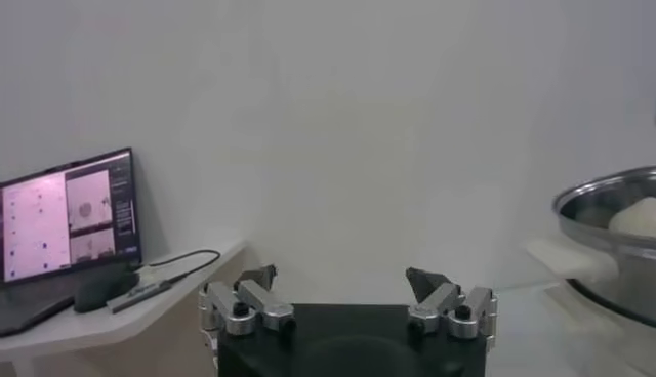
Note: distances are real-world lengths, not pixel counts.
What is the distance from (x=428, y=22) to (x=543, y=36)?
0.20 metres

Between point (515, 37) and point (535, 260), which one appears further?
point (515, 37)

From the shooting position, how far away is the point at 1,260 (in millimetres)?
796

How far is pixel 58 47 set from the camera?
793 mm

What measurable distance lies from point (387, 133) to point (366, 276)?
0.946 ft

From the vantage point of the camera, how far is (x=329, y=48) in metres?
0.67

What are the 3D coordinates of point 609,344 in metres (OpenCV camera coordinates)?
(0.264, 0.141, 0.315)

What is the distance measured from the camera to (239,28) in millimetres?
702

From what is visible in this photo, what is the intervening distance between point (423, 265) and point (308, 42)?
0.50 meters

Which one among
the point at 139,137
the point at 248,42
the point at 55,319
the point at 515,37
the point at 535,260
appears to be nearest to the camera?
the point at 535,260

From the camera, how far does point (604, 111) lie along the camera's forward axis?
57.4 cm

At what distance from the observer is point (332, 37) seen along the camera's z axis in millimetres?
663

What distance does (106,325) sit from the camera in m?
0.41

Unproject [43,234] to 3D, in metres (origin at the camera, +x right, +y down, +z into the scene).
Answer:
(-0.666, 0.094, 0.783)

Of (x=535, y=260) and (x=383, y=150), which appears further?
(x=383, y=150)

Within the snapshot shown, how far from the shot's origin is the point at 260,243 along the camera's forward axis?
735 millimetres

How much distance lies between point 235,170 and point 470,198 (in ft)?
1.59

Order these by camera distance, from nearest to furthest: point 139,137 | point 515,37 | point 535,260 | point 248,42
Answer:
1. point 535,260
2. point 515,37
3. point 248,42
4. point 139,137

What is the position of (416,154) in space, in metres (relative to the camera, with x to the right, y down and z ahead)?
(0.170, -0.076, 0.649)

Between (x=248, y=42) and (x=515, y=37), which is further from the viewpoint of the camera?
(x=248, y=42)

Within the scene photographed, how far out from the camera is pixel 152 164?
0.77 metres

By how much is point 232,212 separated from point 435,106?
18.62 inches

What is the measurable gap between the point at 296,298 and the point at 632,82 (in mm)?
727
